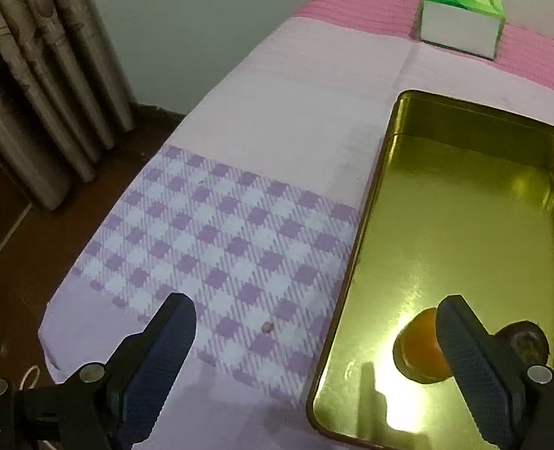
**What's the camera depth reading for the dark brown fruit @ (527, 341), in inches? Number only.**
6.5

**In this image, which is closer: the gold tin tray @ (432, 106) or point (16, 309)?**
gold tin tray @ (432, 106)

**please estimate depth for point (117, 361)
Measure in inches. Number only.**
3.1

